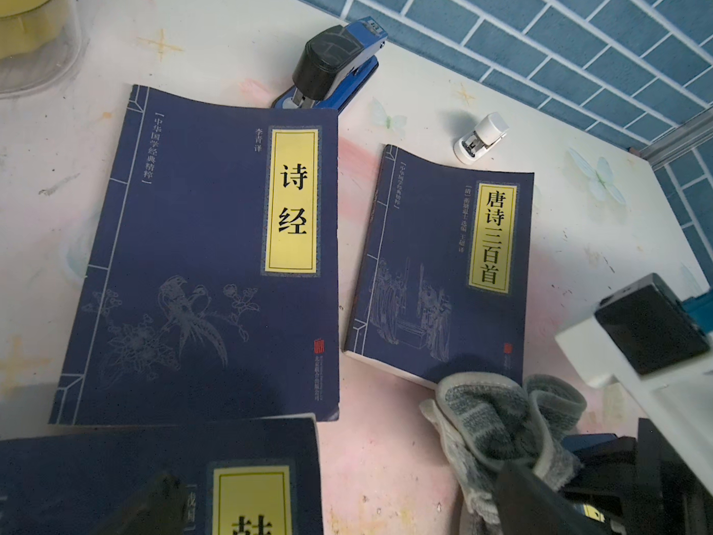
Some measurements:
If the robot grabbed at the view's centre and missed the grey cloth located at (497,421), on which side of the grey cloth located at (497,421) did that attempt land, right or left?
left
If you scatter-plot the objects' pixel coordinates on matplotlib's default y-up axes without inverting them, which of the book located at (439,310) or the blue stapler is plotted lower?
the blue stapler
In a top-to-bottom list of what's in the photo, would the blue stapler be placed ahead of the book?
yes
